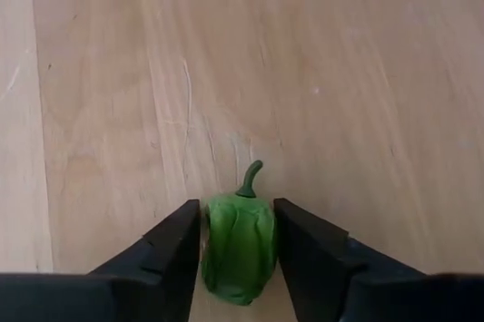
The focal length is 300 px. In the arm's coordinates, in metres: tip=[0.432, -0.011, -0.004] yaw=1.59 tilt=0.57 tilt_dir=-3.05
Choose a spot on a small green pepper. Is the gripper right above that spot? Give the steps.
Small green pepper: at (238, 249)
Going straight down, the gripper lands at: (238, 217)
Gap right in the picture: about -0.001 m
Gap up in the picture: about -0.010 m
Picture right, in the arm's axes = (cos(yaw), sin(yaw)) = (cos(1.59), sin(1.59)) = (-0.019, 1.000)
Picture up, in the arm's axes = (-sin(yaw), cos(yaw)) = (-1.000, -0.019)
Move = gap right * picture right + gap up * picture up = -0.001 * (-0.019, 1.000) + (-0.010) * (-1.000, -0.019) = (0.010, -0.001) m
Target = tip + move = (0.432, -0.011) + (0.010, -0.001) = (0.442, -0.012) m
Distance to move = sqrt(0.010^2 + (-0.001)^2) = 0.010 m
Lined up (within 0.02 m)? 0.010 < 0.02, so yes
